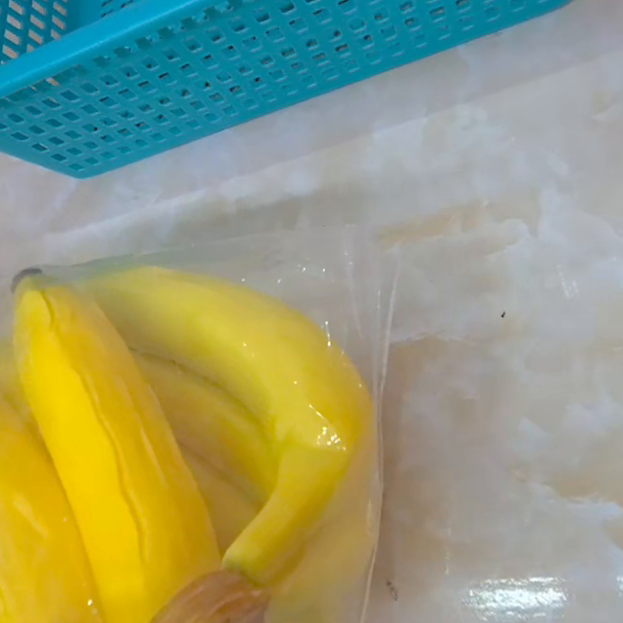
**Question:** The yellow banana seen at x=141, y=512, length end to end, in cm? Leave out the unit.
**Answer:** 10.7

**Question:** I'd like to know the width of the yellow banana seen at x=141, y=512. Use cm. Leave out the unit.
**Answer:** 3.5

**Question:** Where along the depth axis is the yellow banana seen at x=141, y=512, counting from the camera, in cm? Leave out the unit.
**Answer:** 18.3

